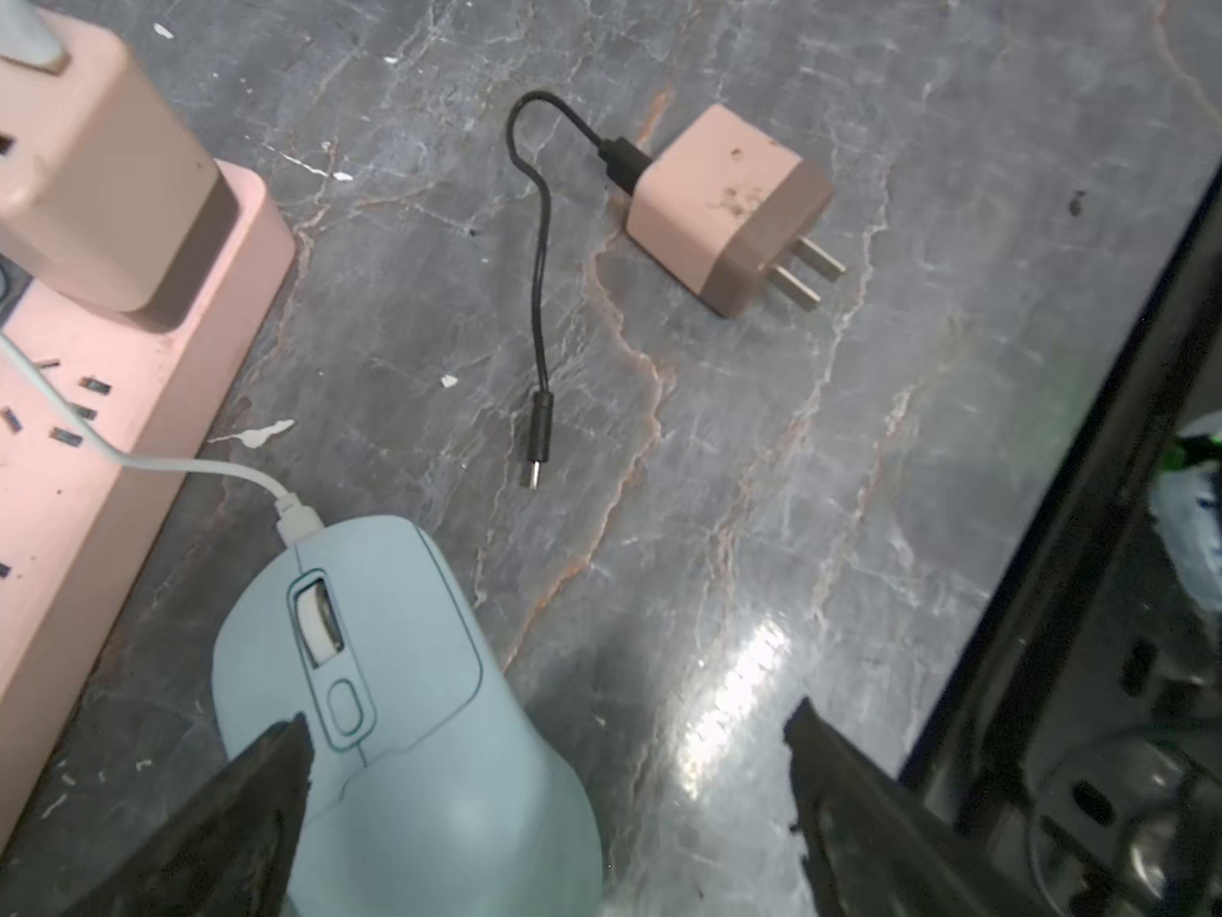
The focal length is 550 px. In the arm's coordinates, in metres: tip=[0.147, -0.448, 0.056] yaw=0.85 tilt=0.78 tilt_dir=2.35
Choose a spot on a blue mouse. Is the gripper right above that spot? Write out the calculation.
Blue mouse: at (413, 704)
Going straight down, the gripper lands at: (537, 720)
Error right in the image ≈ -0.026 m
Error up in the image ≈ 0.004 m
Image right, in the arm's axes = (cos(yaw), sin(yaw)) = (cos(0.85), sin(0.85)) = (0.660, 0.751)
Image up, in the arm's axes = (-sin(yaw), cos(yaw)) = (-0.751, 0.660)
Move = error right × image right + error up × image up = -0.026 × (0.660, 0.751) + 0.004 × (-0.751, 0.660) = (-0.020, -0.017) m
Goal = tip + move = (0.147, -0.448) + (-0.020, -0.017) = (0.127, -0.465) m
Length of the move = √((-0.020)² + (-0.017)²) = 0.026 m
Lined up (within 0.02 m)? 0.026 ≥ 0.02, so no
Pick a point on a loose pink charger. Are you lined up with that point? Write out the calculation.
Loose pink charger: at (720, 208)
Going straight down, the gripper lands at: (537, 720)
Error right in the image ≈ 0.050 m
Error up in the image ≈ 0.122 m
Image right, in the arm's axes = (cos(yaw), sin(yaw)) = (cos(0.85), sin(0.85)) = (0.660, 0.751)
Image up, in the arm's axes = (-sin(yaw), cos(yaw)) = (-0.751, 0.660)
Move = error right × image right + error up × image up = 0.050 × (0.660, 0.751) + 0.122 × (-0.751, 0.660) = (-0.059, 0.118) m
Goal = tip + move = (0.147, -0.448) + (-0.059, 0.118) = (0.088, -0.330) m
Length of the move = √((-0.059)² + 0.118²) = 0.132 m
Lined up (within 0.02 m)? 0.132 ≥ 0.02, so no
